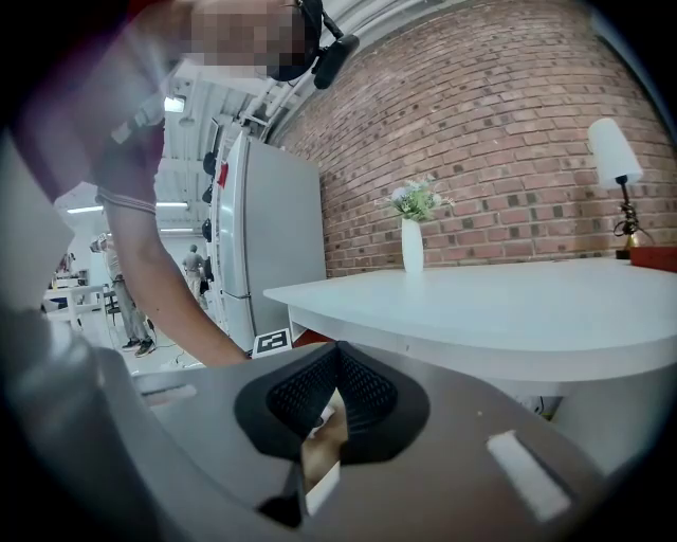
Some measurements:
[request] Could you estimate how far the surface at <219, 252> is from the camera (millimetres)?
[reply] 955 mm
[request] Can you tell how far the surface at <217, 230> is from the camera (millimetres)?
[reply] 999 mm
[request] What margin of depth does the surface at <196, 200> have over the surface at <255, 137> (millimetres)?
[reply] 1852 mm
